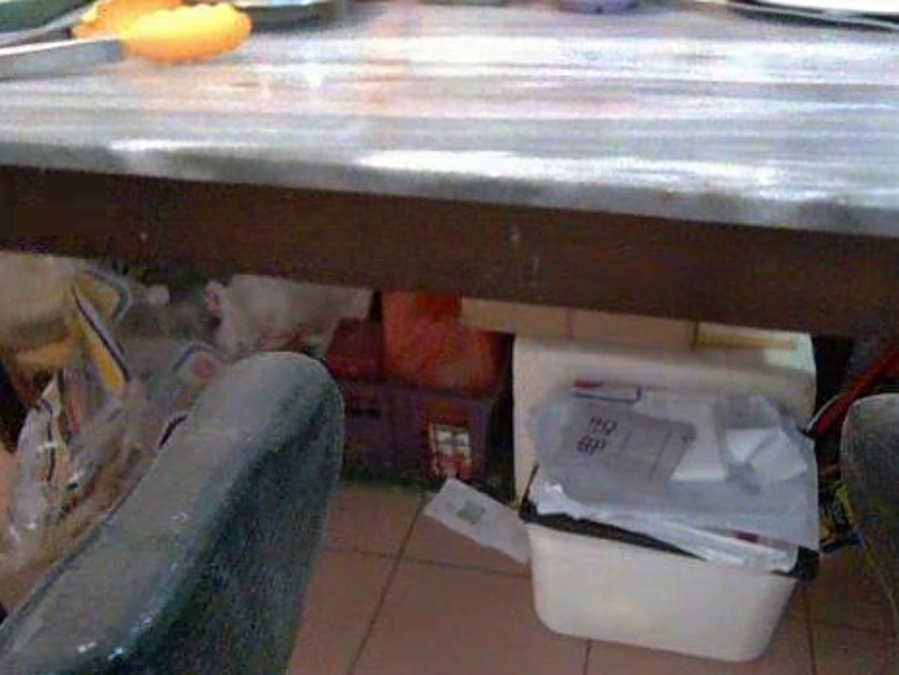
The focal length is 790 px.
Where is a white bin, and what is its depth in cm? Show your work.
Pixel: (602, 590)
Opposite edges: (532, 574), (774, 625)
Span in the image = sqrt((774 - 532)**2 + (625 - 574)**2) = 247 px
Actual span ~ 28.3 cm
Distance from the camera = focal length * actual span / span in the image = 790 * 28.3 / 247 = 90.5 cm
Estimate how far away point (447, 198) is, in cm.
43.1
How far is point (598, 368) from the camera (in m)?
1.00
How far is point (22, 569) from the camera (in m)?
1.06
